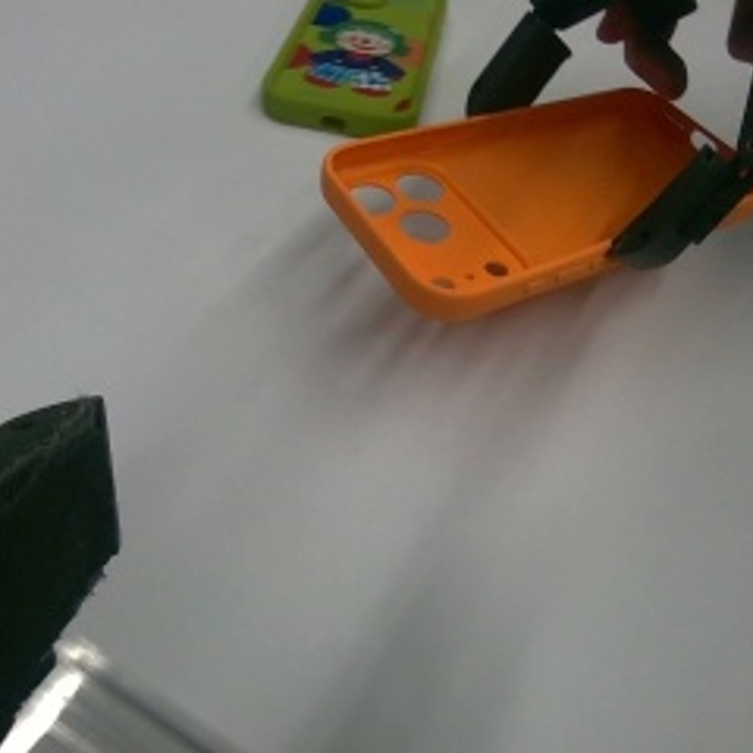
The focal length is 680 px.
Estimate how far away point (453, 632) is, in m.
0.185
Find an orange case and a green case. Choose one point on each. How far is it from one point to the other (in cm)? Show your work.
Orange case: at (484, 202), depth ≈ 23.1 cm
Green case: at (346, 76), depth ≈ 33.2 cm
Gap across the image ≈ 10.2 cm
Depth gap = 33.2 − 23.1 = 10.1 cm
Straight-line distance = √(gap across the image² + depth gap²) = √(10.2² + 10.1²) = 14.4 cm
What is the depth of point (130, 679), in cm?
16.8
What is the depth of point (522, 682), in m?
0.179
